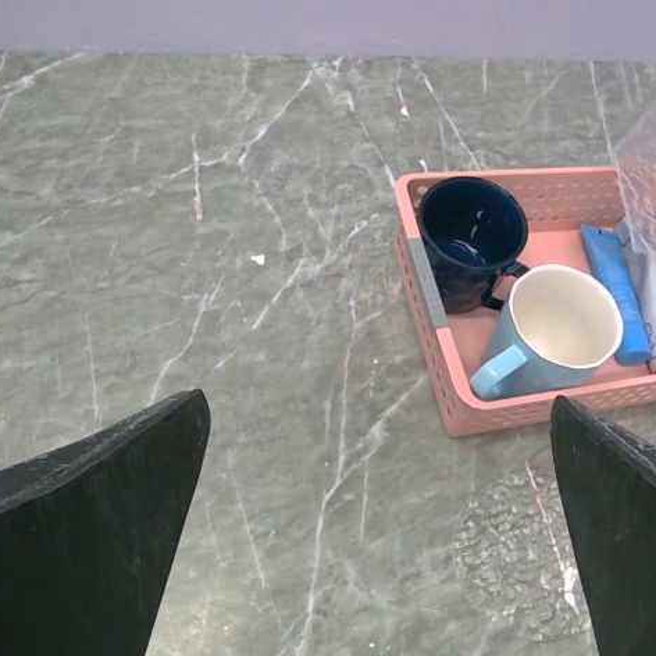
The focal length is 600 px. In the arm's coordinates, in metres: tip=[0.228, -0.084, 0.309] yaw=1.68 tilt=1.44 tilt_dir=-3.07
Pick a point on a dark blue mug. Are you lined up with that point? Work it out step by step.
Dark blue mug: at (474, 228)
Spot straight below the gripper: (294, 592)
Gap right in the image ≈ 0.121 m
Gap up in the image ≈ 0.289 m
Image right, in the arm's axes = (cos(yaw), sin(yaw)) = (cos(1.68), sin(1.68)) = (-0.109, 0.994)
Image up, in the arm's axes = (-sin(yaw), cos(yaw)) = (-0.994, -0.109)
Move = gap right × image right + gap up × image up = 0.121 × (-0.109, 0.994) + 0.289 × (-0.994, -0.109) = (-0.300, 0.089) m
Goal = tip + move = (0.228, -0.084) + (-0.300, 0.089) = (-0.072, 0.005) m
Length of the move = √((-0.300)² + 0.089²) = 0.313 m
Lined up (within 0.02 m)? 0.313 ≥ 0.02, so no
